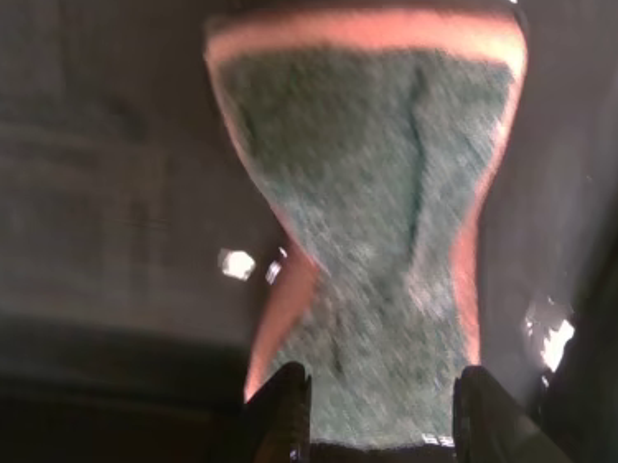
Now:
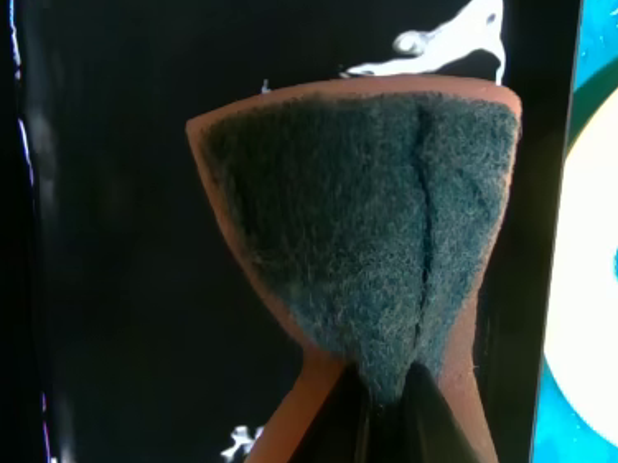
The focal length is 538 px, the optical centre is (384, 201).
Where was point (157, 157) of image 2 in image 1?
out of view
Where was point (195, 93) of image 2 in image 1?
out of view
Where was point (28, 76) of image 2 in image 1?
out of view
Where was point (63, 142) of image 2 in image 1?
out of view
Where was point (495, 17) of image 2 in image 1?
out of view
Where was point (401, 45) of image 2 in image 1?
out of view
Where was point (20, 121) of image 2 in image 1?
out of view
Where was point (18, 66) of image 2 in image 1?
out of view
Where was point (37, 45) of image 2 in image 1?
out of view
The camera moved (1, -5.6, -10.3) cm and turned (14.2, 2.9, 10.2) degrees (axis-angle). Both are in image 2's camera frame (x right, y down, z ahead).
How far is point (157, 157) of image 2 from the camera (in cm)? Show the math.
Same point in image 1: out of view, so can't triangulate
Depth by eye ≈ 19.2 cm
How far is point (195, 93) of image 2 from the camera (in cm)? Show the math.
Same point in image 1: out of view, so can't triangulate
Depth by eye ≈ 18.9 cm
